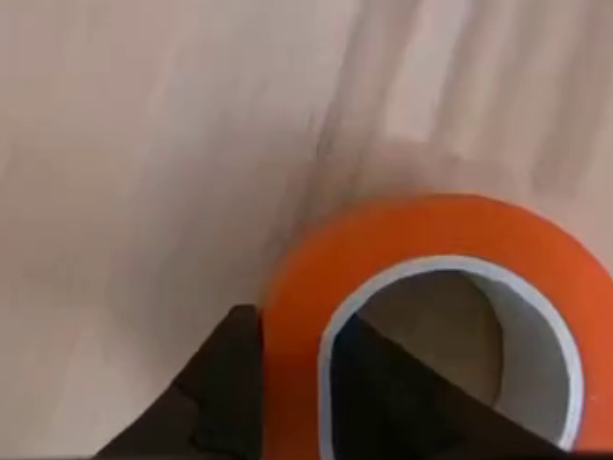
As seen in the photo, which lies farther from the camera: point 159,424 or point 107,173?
point 107,173
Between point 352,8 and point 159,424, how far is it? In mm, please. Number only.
87
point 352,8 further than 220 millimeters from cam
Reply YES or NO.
NO
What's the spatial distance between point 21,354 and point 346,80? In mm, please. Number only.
85
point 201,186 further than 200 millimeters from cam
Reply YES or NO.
NO
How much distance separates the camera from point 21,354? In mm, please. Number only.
116
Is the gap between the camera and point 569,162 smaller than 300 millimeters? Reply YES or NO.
YES
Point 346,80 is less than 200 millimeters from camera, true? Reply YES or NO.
YES
